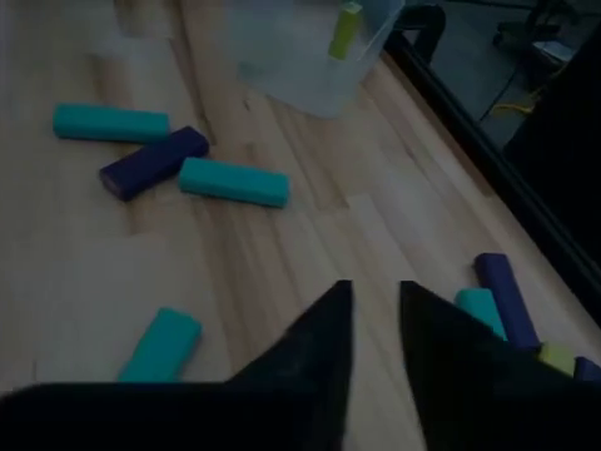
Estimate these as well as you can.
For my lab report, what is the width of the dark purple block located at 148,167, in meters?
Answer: approx. 0.028 metres
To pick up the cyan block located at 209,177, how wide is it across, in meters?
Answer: approx. 0.025 metres
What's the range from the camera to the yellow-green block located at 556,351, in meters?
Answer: approx. 0.272 metres
